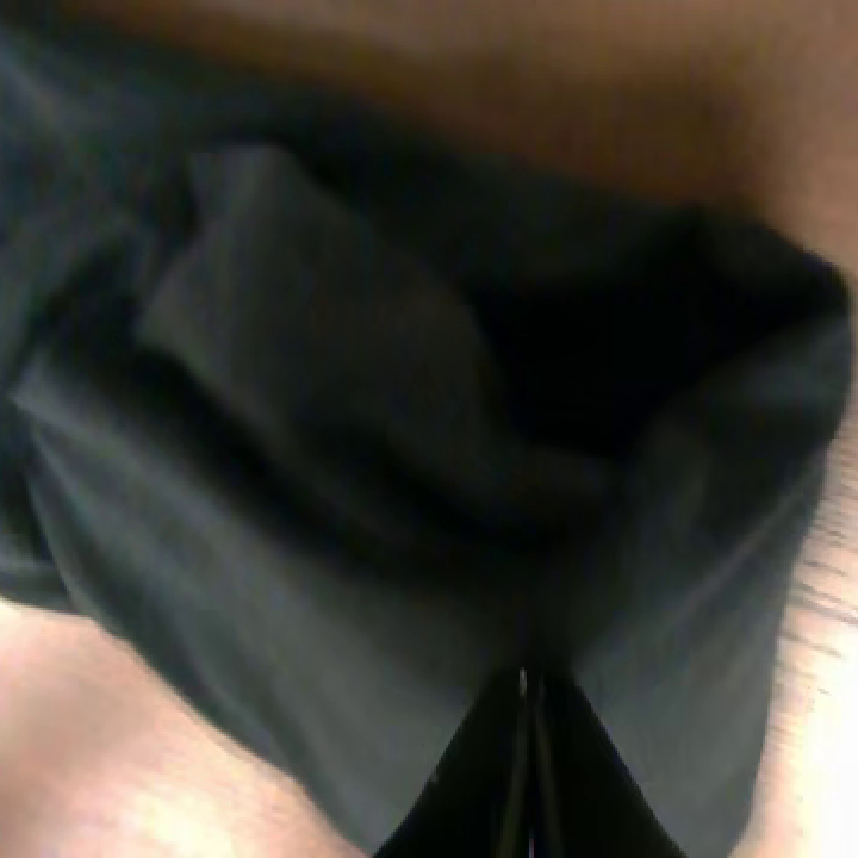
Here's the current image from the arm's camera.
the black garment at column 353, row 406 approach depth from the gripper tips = 0.086 meters
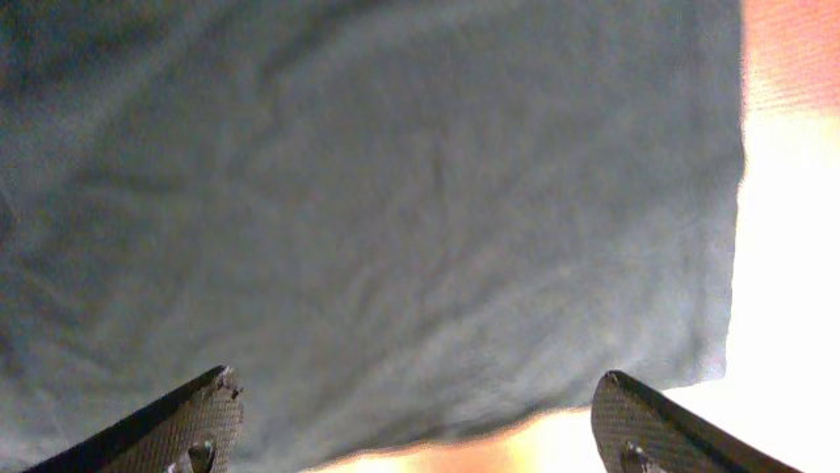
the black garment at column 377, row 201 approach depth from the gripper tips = 0.155 meters
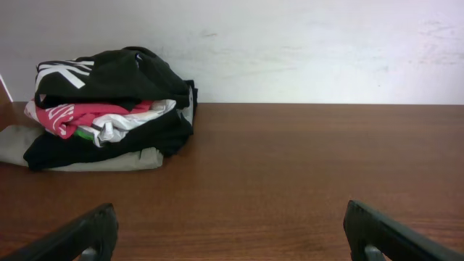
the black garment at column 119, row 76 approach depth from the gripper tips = 0.312 meters
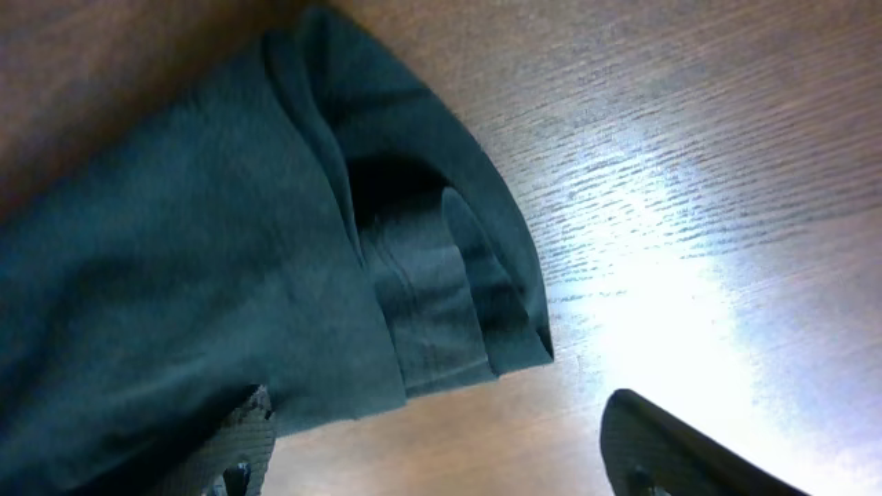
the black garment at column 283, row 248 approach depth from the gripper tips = 0.063 meters
